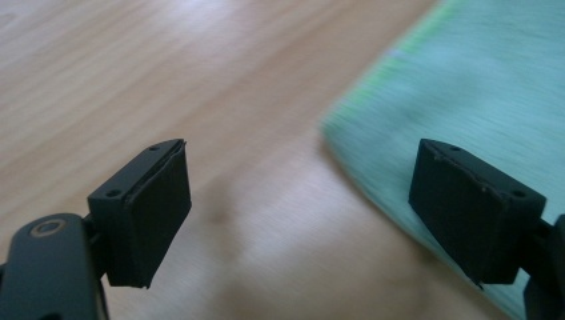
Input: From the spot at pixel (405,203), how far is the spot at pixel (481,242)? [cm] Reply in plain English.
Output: The straight-line distance between the spot at pixel (405,203) and the spot at pixel (481,242) is 3.8 centimetres.
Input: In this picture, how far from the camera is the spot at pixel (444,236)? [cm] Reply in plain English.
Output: The distance from the camera to the spot at pixel (444,236) is 8.1 centimetres.
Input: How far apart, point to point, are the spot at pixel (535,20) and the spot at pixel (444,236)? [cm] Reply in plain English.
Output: The distance separating the spot at pixel (535,20) and the spot at pixel (444,236) is roughly 12.0 centimetres.
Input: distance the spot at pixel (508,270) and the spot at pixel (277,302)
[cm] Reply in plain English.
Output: Between the spot at pixel (508,270) and the spot at pixel (277,302), the distance is 6.8 centimetres.
